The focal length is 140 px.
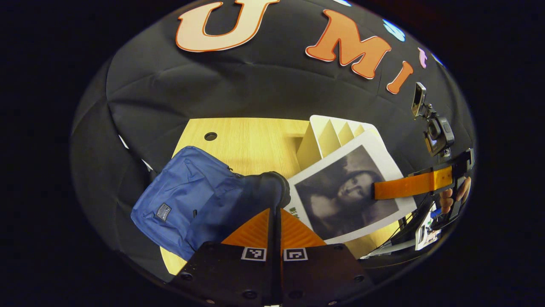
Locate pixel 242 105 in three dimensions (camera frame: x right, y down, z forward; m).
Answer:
(-0.128, -0.254, 0.564)

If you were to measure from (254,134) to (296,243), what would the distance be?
55.8 cm

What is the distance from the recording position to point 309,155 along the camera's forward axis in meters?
0.44

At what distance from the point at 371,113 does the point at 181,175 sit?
1.04 metres

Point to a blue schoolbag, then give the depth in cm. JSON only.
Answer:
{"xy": [183, 200], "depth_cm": 25.8}

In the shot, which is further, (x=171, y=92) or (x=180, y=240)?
(x=171, y=92)

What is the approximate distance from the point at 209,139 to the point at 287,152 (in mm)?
342

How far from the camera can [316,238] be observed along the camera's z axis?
8.2 cm

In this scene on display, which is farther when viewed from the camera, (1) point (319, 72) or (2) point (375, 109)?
(2) point (375, 109)

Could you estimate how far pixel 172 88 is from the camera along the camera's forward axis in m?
0.37

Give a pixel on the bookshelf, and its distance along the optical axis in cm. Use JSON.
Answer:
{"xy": [328, 136], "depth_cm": 47.9}

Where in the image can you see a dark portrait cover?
(345, 192)

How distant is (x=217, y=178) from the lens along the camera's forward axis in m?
0.32

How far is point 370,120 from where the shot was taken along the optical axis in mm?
751

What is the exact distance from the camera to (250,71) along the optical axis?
0.41m

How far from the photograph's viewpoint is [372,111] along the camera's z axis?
659 millimetres

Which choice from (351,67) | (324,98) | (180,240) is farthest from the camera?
(324,98)

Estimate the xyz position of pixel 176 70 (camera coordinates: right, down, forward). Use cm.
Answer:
(-34.6, -34.9, 30.8)

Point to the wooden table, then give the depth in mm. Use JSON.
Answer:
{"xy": [251, 140], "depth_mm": 574}

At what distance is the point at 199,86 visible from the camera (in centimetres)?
41.5

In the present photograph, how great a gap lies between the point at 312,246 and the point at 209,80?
0.58m
